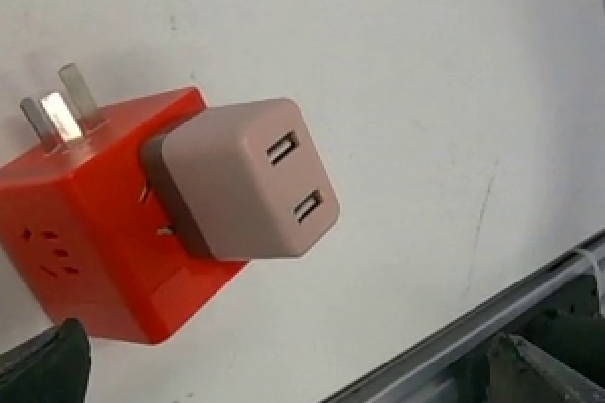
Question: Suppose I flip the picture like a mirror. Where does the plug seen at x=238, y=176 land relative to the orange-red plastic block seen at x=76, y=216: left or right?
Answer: left

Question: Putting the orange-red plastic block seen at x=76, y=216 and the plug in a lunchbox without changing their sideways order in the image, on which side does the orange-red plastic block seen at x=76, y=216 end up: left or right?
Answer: left

